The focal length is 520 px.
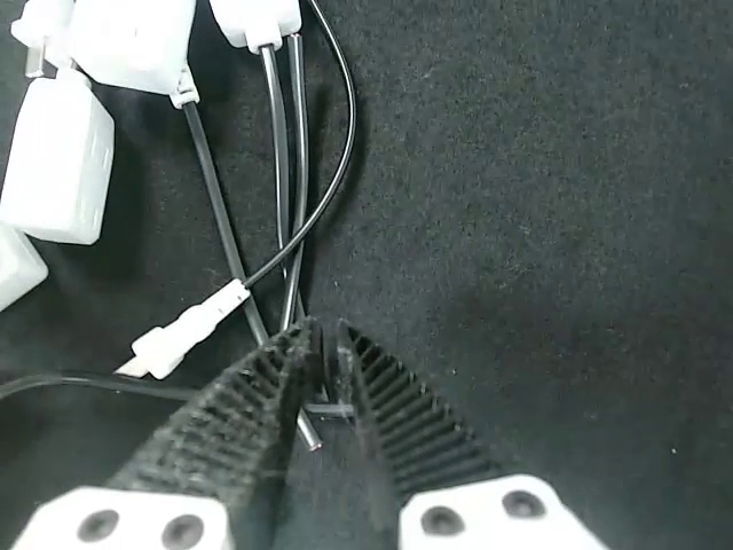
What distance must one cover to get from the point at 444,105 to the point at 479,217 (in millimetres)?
42

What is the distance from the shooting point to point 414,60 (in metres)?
0.19

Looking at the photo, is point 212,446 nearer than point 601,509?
Yes

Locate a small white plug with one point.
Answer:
(184,332)

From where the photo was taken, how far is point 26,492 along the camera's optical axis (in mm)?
182

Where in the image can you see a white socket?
(258, 17)

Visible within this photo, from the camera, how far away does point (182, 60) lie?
6.64 inches

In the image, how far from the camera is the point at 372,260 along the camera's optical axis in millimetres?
182

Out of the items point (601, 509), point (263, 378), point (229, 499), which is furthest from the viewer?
point (601, 509)

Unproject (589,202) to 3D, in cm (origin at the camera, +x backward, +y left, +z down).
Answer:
(-18.1, -8.0, -2.2)

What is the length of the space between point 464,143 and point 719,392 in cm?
12.0

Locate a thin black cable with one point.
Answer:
(284,172)

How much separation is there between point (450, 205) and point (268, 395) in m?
0.10

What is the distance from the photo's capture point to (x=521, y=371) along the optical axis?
0.582ft

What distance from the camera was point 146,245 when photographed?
0.19 m

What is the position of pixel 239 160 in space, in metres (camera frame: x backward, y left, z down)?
(-0.187, 0.043, -0.038)

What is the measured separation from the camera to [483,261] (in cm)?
18.1

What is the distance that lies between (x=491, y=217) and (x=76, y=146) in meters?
0.14

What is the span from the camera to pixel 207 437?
0.09 meters

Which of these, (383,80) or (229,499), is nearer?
(229,499)
